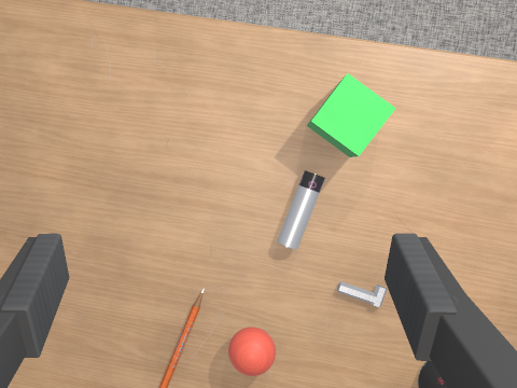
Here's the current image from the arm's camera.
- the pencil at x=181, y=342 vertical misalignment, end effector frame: 261 mm down.
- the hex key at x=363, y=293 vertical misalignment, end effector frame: 211 mm down.
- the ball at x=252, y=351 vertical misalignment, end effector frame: 239 mm down.
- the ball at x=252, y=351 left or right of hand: Right.
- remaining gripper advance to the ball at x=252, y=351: 185 mm.
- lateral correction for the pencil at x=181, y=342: Left.
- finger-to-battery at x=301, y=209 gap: 301 mm.
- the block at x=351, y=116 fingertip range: 289 mm.
